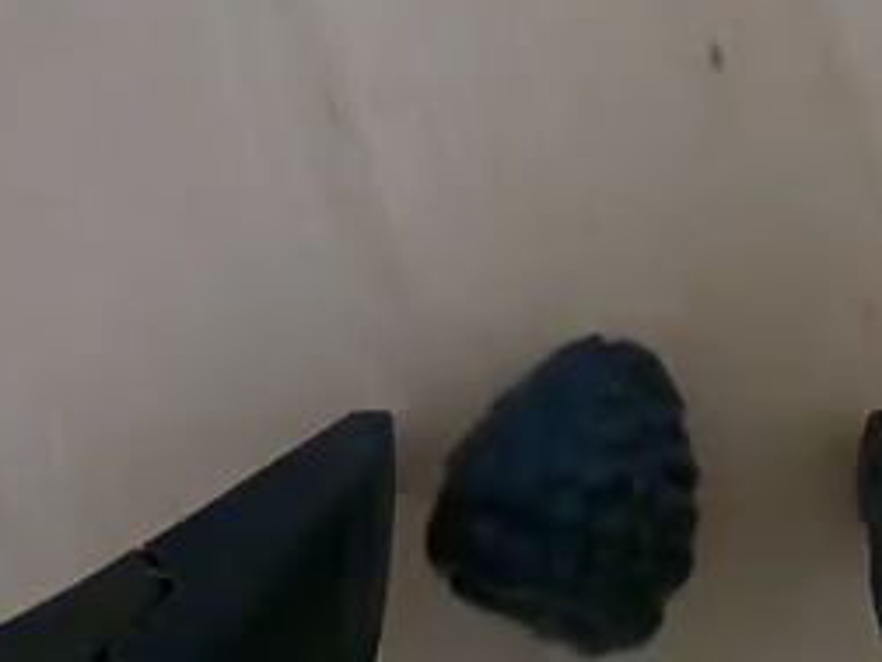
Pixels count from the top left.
> Ignore everything else; how wide is the dark purple-black berry at (x=568, y=506)?
24 millimetres
> camera to the dark purple-black berry at (x=568, y=506) distance pls
A. 206 millimetres
B. 145 millimetres
C. 102 millimetres
D. 294 millimetres
C
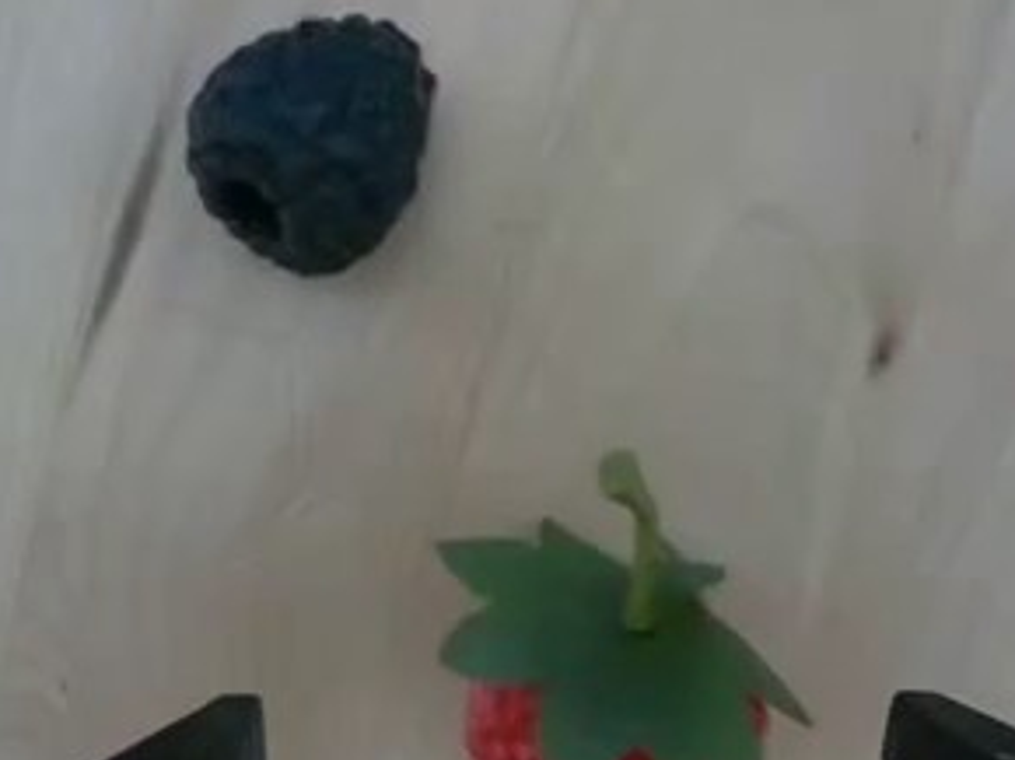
> Ignore everything else; how wide is the blackberry at (x=316, y=145)?
A. 57 millimetres
B. 29 millimetres
B
> camera to the red strawberry at (x=614, y=712) distance pls
A. 114 millimetres
B. 55 millimetres
A
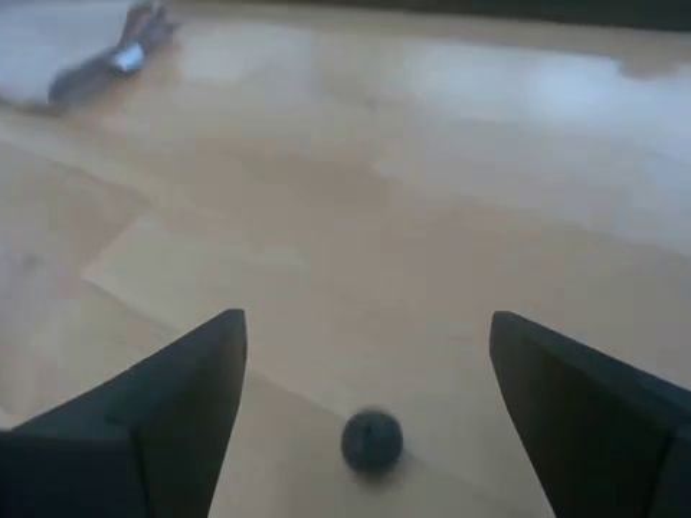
> Ignore everything else; how wide is the small dark berry at (x=373, y=438)?
16 millimetres
> camera to the small dark berry at (x=373, y=438) distance pls
A. 605 millimetres
B. 125 millimetres
C. 57 millimetres
D. 275 millimetres
B
